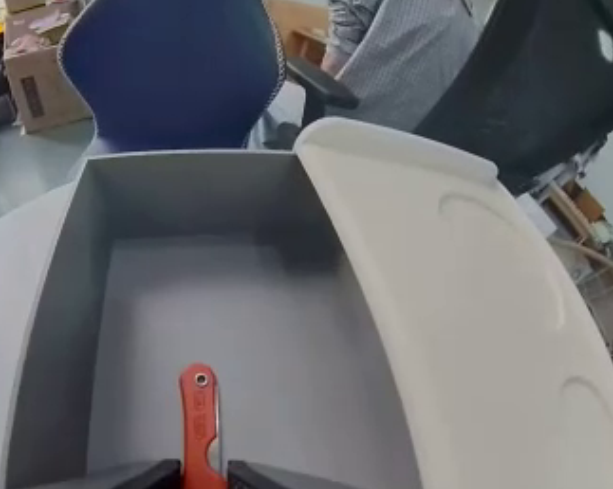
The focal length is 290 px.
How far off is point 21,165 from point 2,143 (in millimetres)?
371

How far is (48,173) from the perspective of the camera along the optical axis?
0.996 metres

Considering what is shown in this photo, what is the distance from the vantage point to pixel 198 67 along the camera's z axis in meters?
0.529

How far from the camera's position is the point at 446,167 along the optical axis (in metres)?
0.164

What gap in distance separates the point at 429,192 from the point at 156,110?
622 millimetres

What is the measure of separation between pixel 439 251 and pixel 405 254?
0.063 feet

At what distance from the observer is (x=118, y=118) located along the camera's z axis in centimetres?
56.0

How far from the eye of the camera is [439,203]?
14.4cm

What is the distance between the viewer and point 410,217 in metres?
0.128

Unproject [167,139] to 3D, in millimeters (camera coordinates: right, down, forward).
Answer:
(-300, -260, 620)

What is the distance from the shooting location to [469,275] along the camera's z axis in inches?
4.60

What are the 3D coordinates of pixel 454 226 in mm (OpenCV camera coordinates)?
(67, -10, 136)

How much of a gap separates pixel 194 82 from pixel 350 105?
303mm

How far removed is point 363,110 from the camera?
28.40 inches

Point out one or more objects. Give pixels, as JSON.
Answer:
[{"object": "orange utility knife", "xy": [202, 434]}, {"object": "open grey box", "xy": [44, 321]}]
